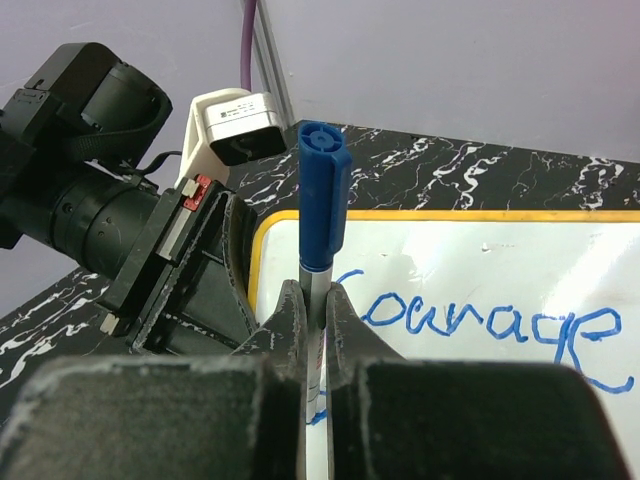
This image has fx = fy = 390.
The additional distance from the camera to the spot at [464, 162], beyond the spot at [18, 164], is 0.346 m.
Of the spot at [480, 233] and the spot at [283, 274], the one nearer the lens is the spot at [480, 233].
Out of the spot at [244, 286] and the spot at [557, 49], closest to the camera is the spot at [244, 286].
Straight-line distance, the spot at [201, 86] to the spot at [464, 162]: 0.427 m.
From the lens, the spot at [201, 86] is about 0.630 m away.
